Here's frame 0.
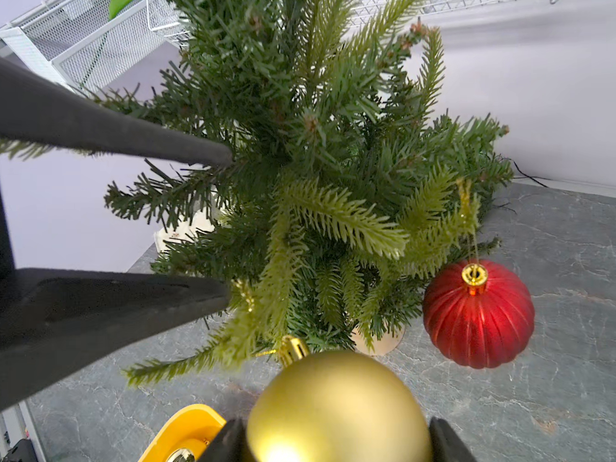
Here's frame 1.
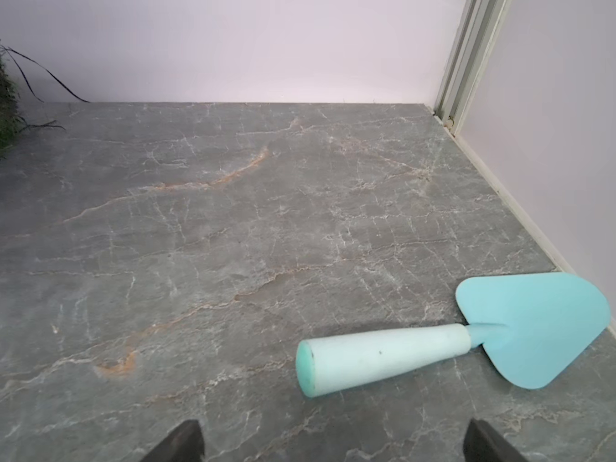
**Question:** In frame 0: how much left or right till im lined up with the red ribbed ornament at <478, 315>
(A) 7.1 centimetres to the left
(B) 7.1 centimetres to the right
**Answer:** B

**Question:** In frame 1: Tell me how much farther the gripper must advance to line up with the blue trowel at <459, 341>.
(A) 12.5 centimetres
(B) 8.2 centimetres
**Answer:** B

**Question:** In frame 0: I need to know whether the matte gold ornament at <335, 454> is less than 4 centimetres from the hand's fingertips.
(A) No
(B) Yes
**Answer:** B

